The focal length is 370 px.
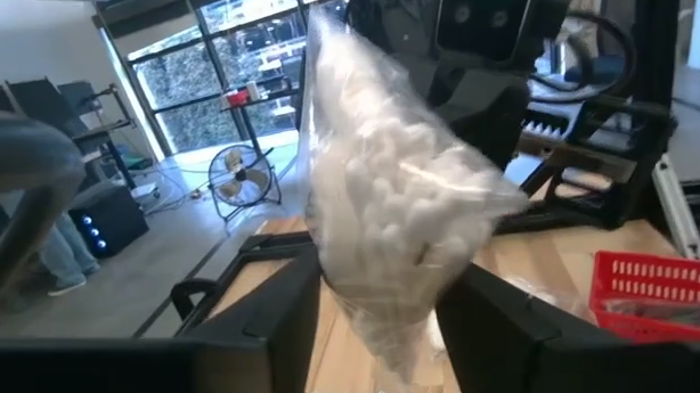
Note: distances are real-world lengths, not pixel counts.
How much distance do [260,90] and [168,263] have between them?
2.249 meters

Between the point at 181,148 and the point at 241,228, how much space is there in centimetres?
227.3

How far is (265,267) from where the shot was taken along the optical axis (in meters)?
0.748

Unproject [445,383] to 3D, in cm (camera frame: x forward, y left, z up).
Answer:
(41.4, -10.7, -21.1)

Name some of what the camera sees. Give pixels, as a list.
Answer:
- clear-wrapped white packet (379, 207)

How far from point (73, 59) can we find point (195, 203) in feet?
6.843

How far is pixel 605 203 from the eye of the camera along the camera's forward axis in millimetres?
176

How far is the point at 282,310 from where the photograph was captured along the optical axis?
66mm

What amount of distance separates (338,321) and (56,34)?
195.35 inches

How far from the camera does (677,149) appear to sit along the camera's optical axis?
2357 mm

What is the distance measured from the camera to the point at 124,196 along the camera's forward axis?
3.435m

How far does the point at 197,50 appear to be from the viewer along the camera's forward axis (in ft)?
14.125

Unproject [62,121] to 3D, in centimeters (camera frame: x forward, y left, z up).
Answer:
(323.3, 256.1, 66.9)

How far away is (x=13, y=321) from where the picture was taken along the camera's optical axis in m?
2.617

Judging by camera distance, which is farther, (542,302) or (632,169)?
(632,169)

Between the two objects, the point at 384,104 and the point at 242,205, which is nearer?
the point at 384,104

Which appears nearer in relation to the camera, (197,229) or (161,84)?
(197,229)

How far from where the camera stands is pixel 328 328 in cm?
54.3
